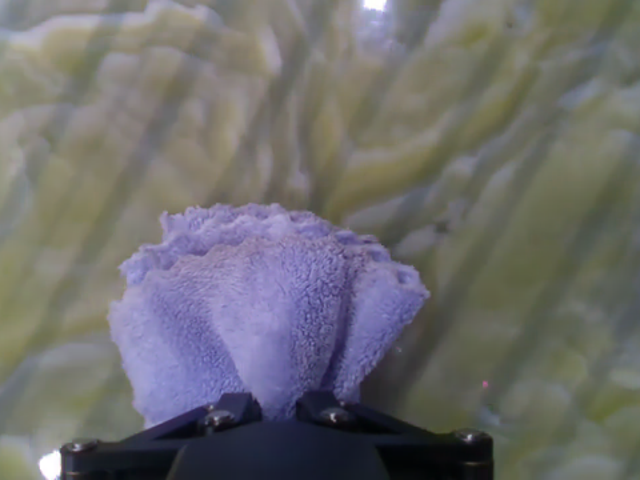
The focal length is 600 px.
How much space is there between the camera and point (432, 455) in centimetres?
12.0

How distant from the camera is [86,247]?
24.6 centimetres

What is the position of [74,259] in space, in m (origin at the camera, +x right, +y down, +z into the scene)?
(-0.102, 0.008, 0.246)

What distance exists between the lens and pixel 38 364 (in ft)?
0.82

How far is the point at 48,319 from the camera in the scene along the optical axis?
0.812 ft

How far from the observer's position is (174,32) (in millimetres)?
240

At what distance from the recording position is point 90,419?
25.1cm

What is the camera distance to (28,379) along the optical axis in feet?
0.82

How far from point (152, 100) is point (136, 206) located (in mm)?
44

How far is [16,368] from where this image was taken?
0.814ft

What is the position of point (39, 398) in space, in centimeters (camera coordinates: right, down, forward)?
(-11.8, 6.7, 25.0)

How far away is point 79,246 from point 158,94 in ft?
0.23

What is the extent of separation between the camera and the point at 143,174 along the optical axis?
245mm

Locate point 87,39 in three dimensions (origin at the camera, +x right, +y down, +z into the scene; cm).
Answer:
(-9.3, -8.1, 23.8)
